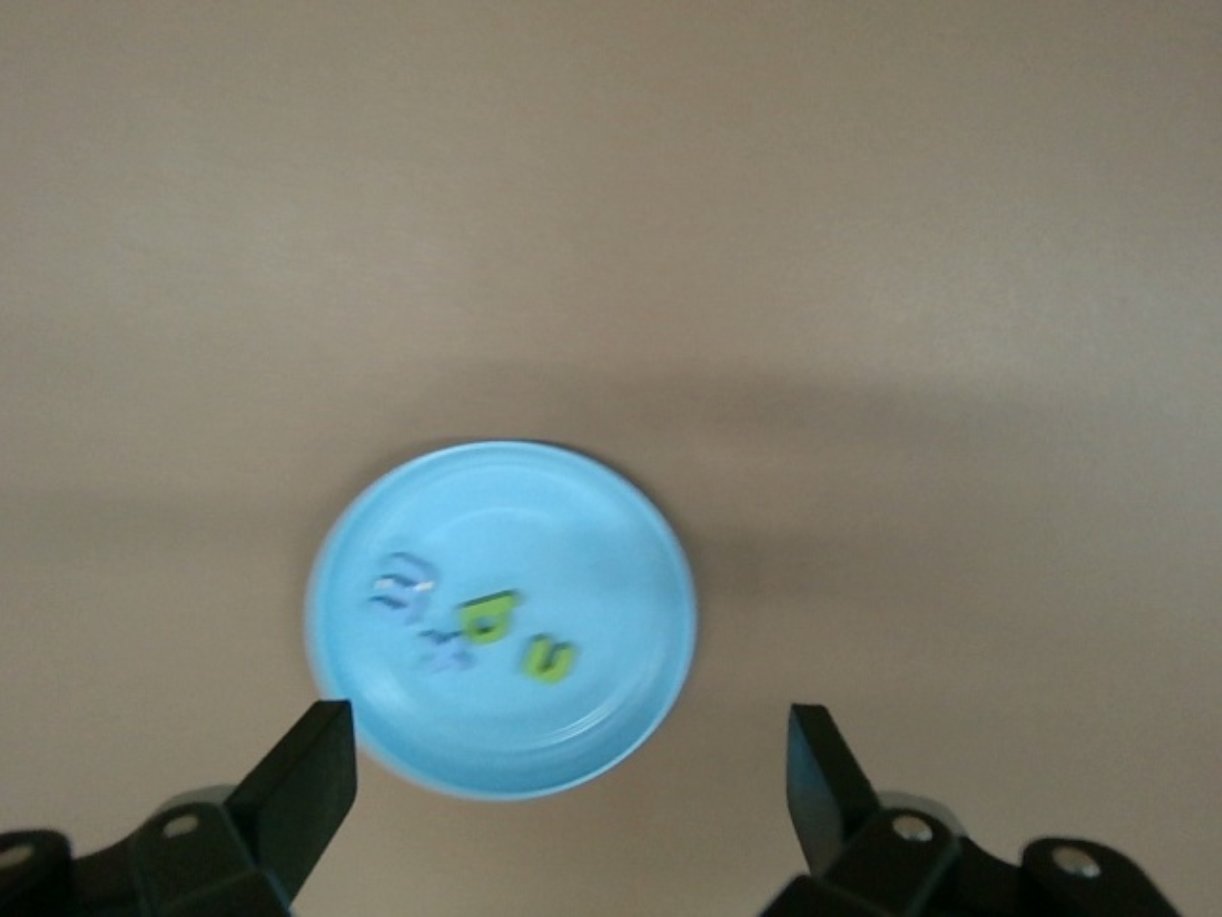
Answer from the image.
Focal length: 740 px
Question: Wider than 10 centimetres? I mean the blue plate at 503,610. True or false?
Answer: true

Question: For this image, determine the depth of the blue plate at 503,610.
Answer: Around 39.9 centimetres.

